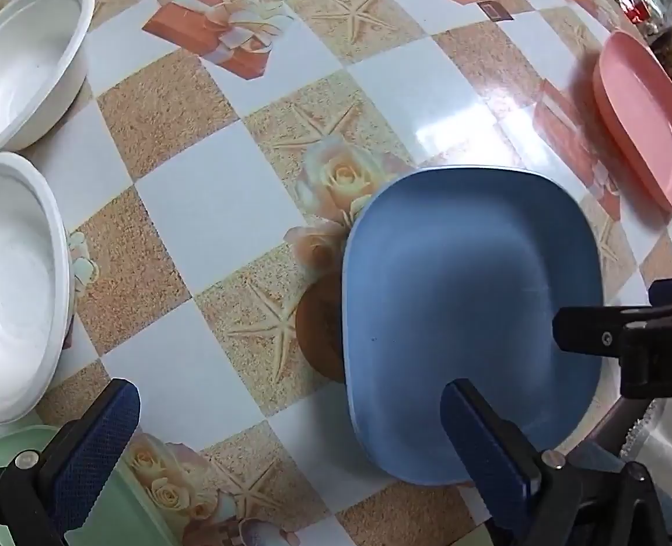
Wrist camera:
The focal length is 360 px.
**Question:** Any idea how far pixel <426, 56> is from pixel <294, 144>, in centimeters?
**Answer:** 10.7

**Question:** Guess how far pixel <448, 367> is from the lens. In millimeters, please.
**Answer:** 185

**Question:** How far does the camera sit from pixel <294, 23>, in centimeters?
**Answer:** 18.8

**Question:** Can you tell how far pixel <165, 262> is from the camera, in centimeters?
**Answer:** 17.5

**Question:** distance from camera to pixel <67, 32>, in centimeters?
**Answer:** 16.0

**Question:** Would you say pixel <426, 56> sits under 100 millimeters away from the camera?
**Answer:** Nope.

